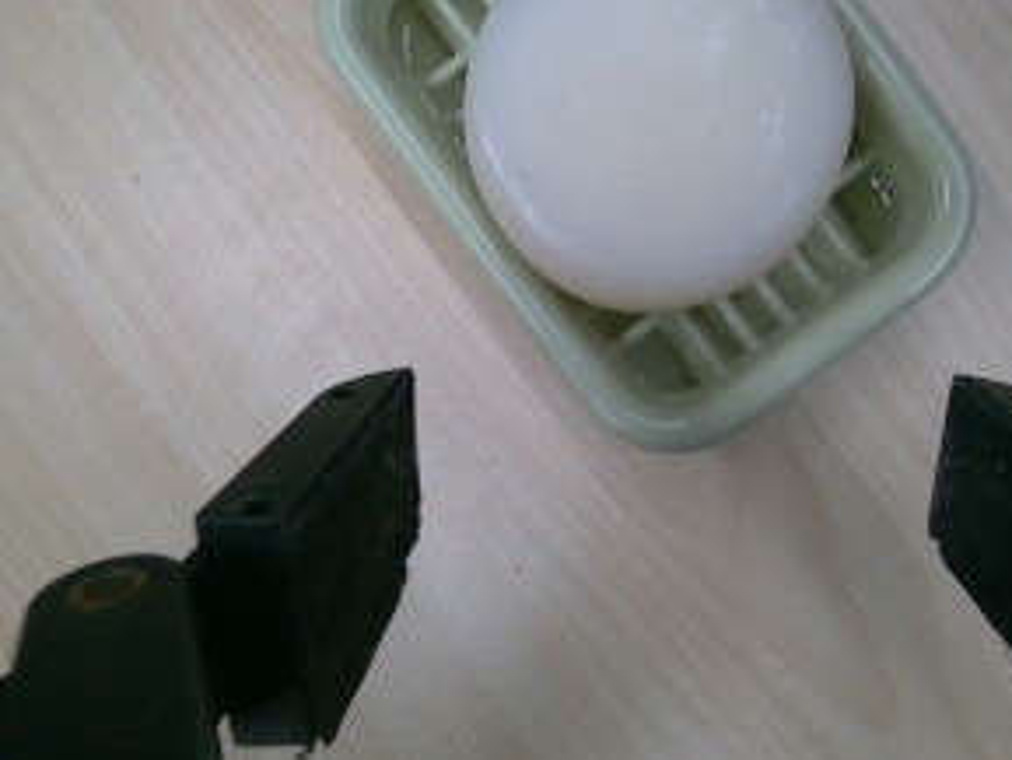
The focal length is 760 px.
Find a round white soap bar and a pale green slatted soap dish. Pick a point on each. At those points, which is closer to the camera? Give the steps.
Round white soap bar: pixel (660, 99), depth: about 12.2 cm
Pale green slatted soap dish: pixel (677, 372), depth: about 16.6 cm
Depths: 12.2 < 16.6
Answer: round white soap bar
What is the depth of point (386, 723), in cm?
18.8
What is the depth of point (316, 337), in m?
0.183
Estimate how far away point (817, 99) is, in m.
0.121
